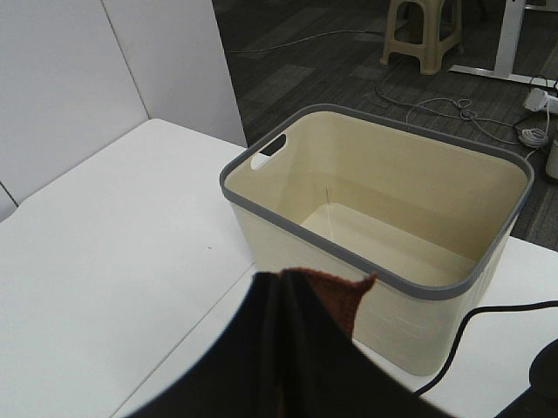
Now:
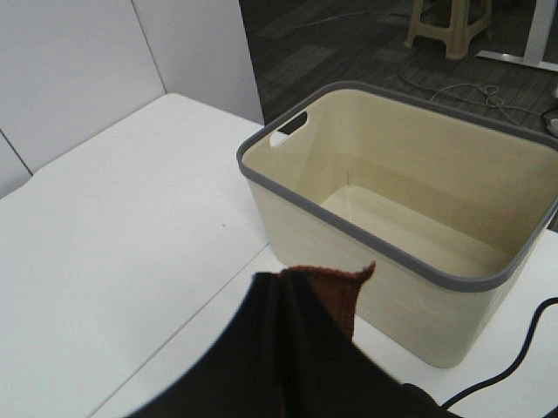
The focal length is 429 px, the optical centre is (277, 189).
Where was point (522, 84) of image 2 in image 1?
[494, 97]
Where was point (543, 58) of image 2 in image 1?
[512, 71]
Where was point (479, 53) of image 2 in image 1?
[451, 68]
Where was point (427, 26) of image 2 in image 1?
[401, 43]
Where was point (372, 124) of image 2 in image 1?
[347, 145]
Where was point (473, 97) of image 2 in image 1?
[448, 110]
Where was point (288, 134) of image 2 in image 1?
[268, 156]
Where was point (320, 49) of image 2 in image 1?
[299, 68]
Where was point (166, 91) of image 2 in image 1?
[149, 116]
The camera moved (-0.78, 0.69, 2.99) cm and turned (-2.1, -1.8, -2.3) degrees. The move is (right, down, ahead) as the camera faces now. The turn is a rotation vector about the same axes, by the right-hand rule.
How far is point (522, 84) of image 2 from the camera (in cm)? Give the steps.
Match in image 1: (494, 97)
Lens distortion: small
With the camera's turn undone = (494, 97) rotated by (2.1, 1.8, 2.3) degrees = (517, 88)
Shift in x = 517 - 522 = -5 px, too small to triangulate
Estimated depth ~ 220.2 cm
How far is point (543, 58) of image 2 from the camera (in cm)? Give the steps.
Match in image 1: (512, 71)
Lens distortion: small
With the camera's turn undone = (512, 71) rotated by (2.1, 1.8, 2.3) degrees = (537, 62)
Shift in x = 537 - 543 = -6 px, too small to triangulate
Estimated depth ~ 230.4 cm
